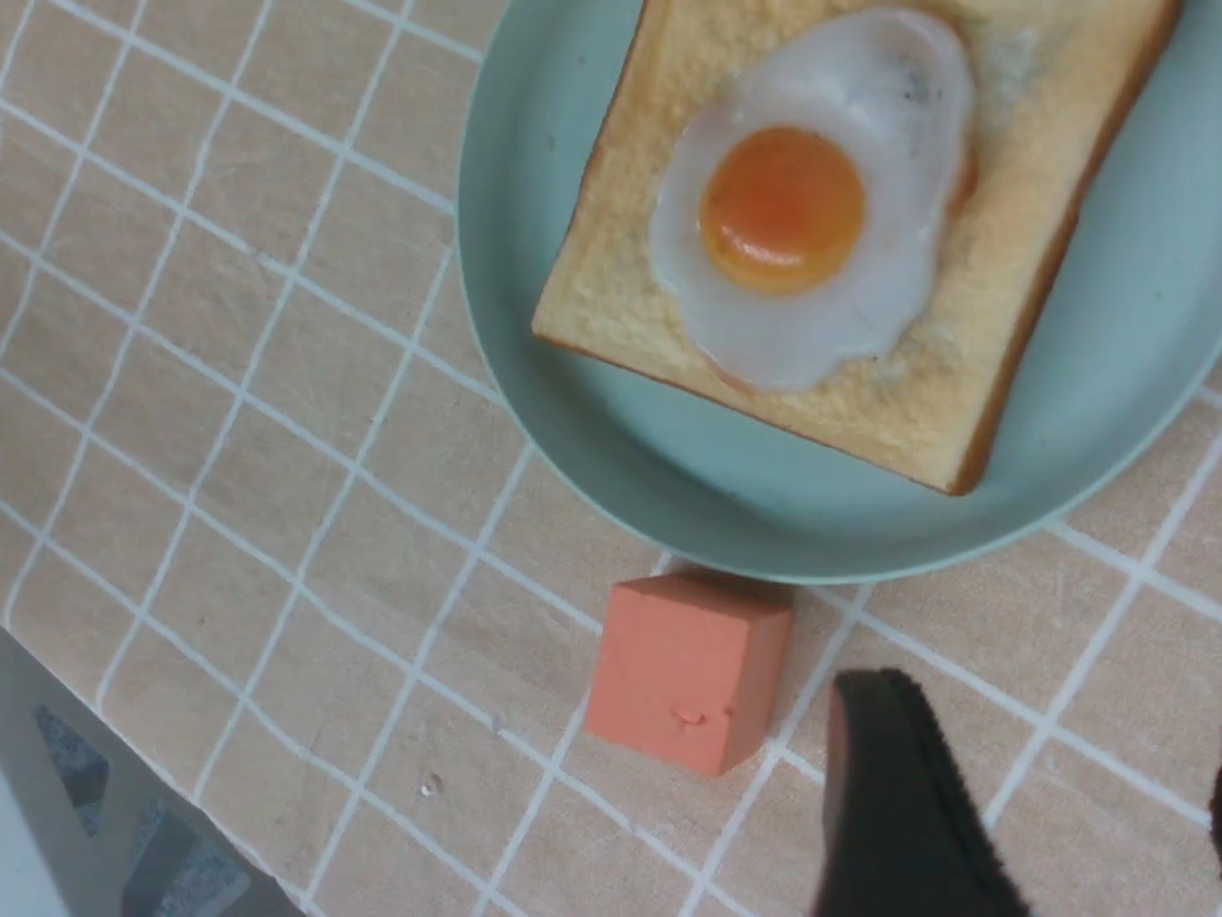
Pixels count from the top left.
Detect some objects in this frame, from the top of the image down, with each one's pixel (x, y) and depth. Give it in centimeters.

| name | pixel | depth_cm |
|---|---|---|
| bread slice | [1057, 80] | 24.3 |
| fried egg | [798, 220] | 25.6 |
| orange block | [688, 669] | 25.7 |

